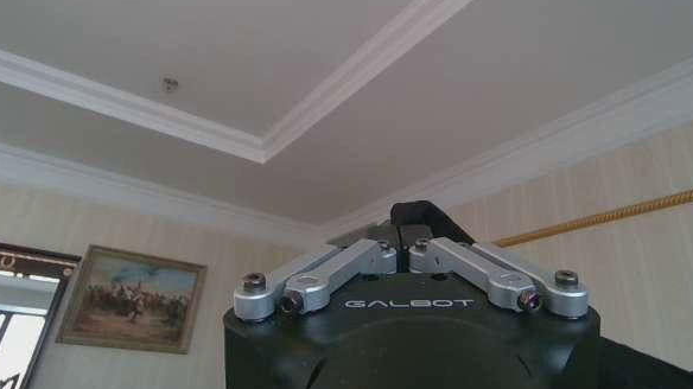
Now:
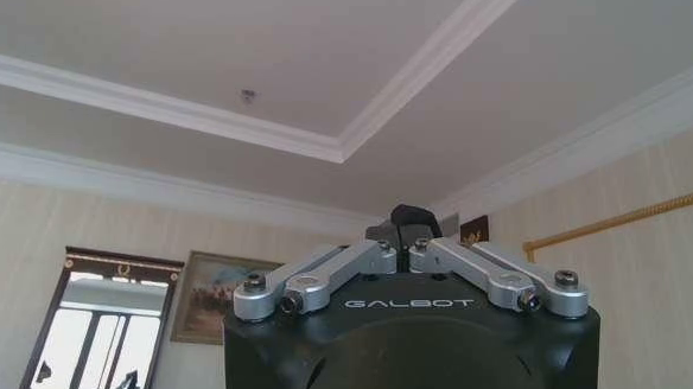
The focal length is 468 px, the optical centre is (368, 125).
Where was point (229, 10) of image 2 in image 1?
out of view
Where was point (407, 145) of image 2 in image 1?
[331, 149]
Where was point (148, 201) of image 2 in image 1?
[45, 188]
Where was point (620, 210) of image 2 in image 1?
[525, 226]
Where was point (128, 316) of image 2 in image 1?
[9, 314]
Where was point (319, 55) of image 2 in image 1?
[248, 49]
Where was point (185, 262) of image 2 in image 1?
[82, 257]
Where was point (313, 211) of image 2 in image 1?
[229, 210]
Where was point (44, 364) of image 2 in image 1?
out of view
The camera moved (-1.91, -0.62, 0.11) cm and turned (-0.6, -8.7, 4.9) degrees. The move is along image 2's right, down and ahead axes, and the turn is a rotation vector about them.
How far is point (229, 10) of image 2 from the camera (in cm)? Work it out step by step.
In image 1: out of view, so can't triangulate
Depth ≈ 200.8 cm
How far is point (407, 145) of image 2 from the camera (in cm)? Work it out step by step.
In image 1: (331, 149)
Lens distortion: small
With the camera's turn undone = (331, 149) rotated by (0.6, 8.7, -4.9) degrees = (404, 144)
Disparity in x = 404 − 407 = -3 px, too small to triangulate
Depth ≈ 280.0 cm
